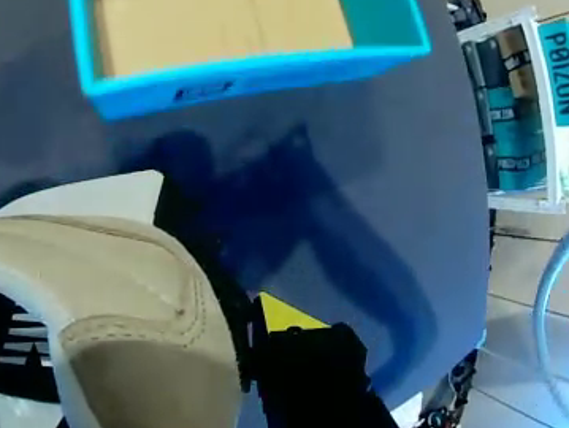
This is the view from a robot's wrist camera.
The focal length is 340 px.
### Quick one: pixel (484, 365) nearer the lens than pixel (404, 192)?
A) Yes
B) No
B

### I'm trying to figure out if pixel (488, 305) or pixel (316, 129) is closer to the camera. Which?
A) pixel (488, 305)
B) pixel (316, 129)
B

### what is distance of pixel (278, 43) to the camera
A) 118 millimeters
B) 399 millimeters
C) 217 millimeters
B

